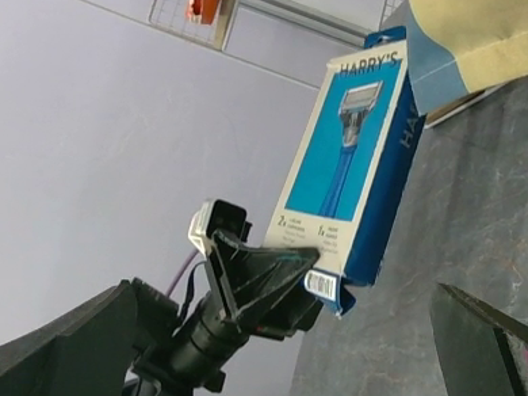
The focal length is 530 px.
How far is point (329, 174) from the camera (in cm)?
43.5
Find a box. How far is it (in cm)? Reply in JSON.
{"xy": [344, 183], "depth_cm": 41.7}
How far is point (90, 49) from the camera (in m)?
0.860
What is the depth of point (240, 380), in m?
0.888
